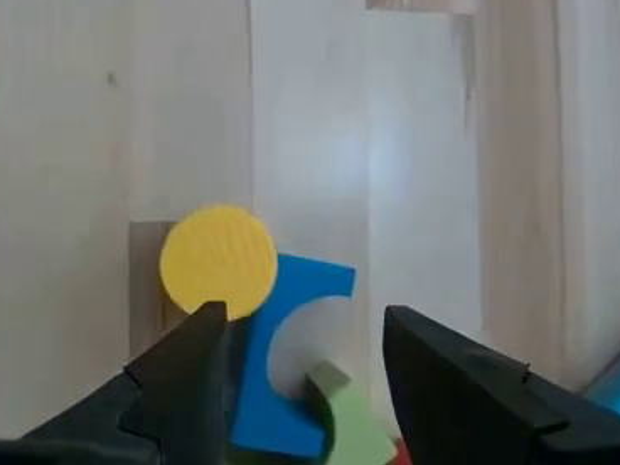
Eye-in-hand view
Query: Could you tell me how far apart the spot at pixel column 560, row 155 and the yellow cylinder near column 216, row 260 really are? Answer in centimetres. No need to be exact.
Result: approx. 15 centimeters
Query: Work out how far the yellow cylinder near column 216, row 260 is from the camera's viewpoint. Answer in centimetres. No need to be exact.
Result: approx. 13 centimeters
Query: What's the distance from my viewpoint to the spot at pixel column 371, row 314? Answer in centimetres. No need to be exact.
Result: approx. 20 centimeters
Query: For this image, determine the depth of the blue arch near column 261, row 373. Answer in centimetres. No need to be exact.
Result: approx. 17 centimeters
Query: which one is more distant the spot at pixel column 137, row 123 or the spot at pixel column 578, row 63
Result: the spot at pixel column 578, row 63
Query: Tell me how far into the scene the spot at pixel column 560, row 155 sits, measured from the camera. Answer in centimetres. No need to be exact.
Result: approx. 22 centimeters
